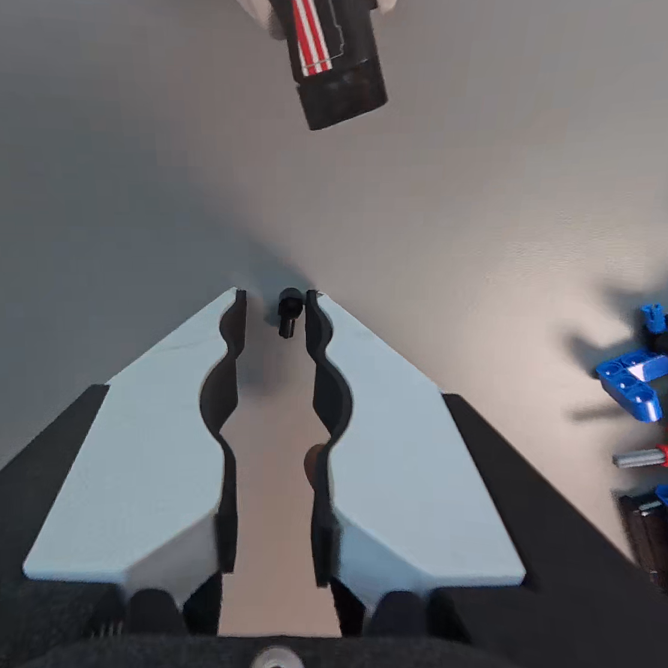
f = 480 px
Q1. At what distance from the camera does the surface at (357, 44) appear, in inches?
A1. 3.3 in.

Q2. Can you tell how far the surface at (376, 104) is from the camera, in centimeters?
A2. 9.0 cm.

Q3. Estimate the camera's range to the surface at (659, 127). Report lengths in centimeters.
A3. 14.3 cm.

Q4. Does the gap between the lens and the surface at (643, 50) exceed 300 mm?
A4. No.

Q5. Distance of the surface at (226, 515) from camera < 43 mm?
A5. No.

